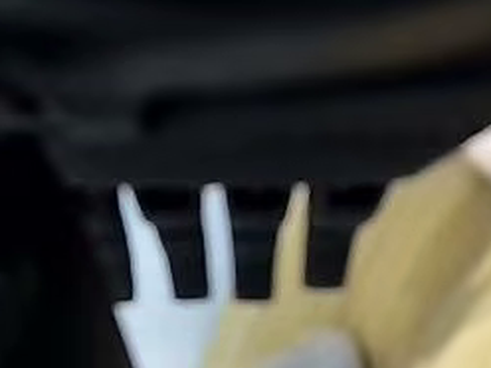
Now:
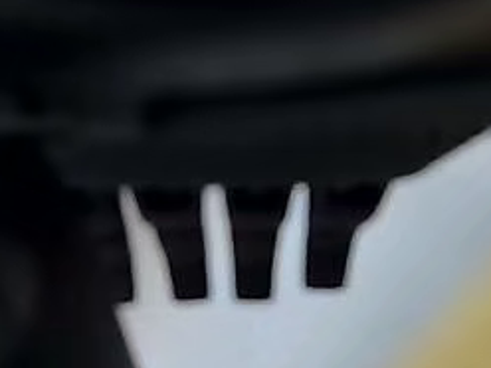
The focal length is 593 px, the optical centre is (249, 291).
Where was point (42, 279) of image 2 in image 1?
on the gripper
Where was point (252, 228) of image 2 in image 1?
on the gripper
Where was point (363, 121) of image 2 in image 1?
on the gripper
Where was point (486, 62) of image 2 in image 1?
on the gripper
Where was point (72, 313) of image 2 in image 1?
on the gripper
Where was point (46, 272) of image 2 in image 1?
on the gripper
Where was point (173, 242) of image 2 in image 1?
on the gripper
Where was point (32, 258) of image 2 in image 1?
on the gripper
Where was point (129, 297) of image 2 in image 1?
on the gripper
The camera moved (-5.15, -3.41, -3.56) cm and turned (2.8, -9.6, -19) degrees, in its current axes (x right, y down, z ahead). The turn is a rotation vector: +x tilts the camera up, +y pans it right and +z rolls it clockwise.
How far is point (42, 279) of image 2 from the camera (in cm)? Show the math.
In image 1: it moves with the camera, so can't triangulate
Depth by eye ≈ 6.2 cm
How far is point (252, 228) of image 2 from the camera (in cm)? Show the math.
In image 1: it moves with the camera, so can't triangulate
Depth by eye ≈ 13.2 cm
